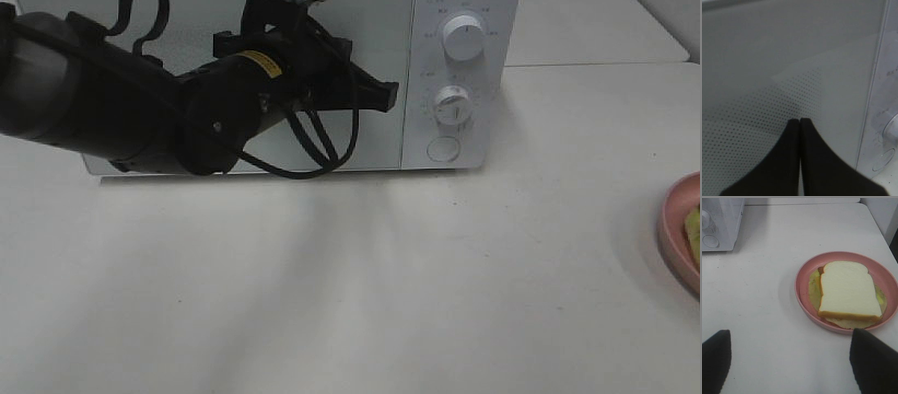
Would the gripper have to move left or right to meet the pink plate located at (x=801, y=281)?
right
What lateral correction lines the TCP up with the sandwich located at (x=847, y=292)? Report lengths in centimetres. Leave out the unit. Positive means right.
10.9
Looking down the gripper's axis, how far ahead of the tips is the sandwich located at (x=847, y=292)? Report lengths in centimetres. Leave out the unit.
25.4
